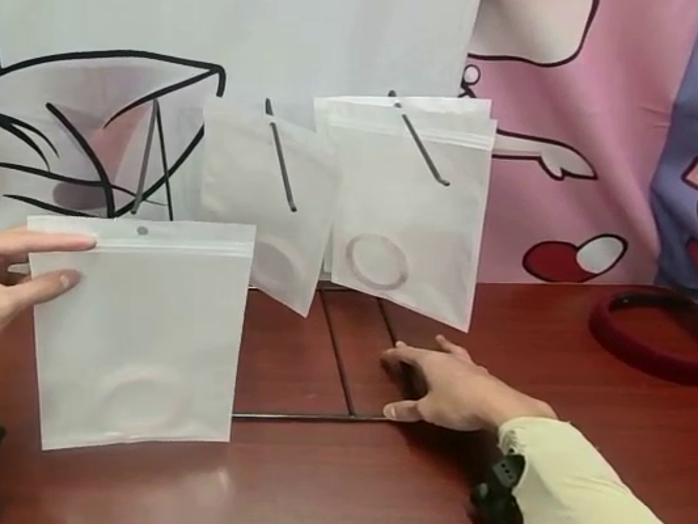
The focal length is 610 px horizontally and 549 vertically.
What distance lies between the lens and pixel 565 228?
0.810 meters

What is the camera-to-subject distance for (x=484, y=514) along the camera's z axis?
0.540 m

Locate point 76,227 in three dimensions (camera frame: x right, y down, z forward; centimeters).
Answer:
(-18.5, -2.5, 39.1)

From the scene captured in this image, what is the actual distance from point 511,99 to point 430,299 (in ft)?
0.838

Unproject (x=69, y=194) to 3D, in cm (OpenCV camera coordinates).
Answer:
(-32.9, -8.6, 67.1)

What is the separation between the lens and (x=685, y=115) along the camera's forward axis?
698 mm

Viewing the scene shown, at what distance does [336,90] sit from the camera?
629mm

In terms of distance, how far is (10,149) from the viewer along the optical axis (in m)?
0.631

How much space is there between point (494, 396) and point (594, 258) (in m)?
0.371

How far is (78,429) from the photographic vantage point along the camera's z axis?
495 mm

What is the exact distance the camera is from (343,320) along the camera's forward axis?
741mm

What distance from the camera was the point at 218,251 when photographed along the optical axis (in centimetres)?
42.7

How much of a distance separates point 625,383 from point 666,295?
0.625 ft

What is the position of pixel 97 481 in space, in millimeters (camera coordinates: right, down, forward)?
(-217, 211, 517)

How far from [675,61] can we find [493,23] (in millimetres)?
176

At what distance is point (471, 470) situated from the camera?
1.970 feet
